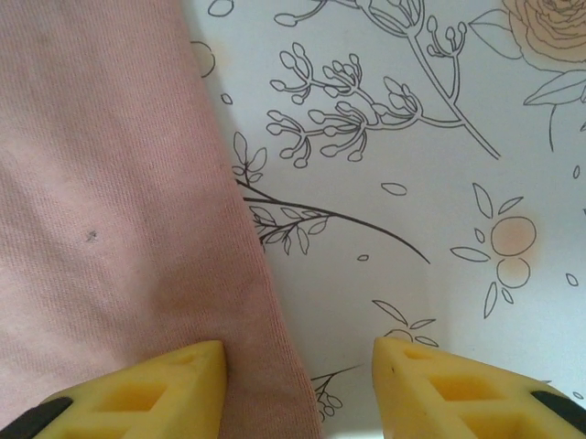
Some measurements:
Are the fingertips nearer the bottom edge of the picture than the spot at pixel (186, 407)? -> no
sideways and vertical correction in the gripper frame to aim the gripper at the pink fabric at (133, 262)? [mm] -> left 42mm / up 24mm
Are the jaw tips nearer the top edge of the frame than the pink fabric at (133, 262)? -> no
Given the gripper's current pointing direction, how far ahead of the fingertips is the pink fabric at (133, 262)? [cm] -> 0.8cm
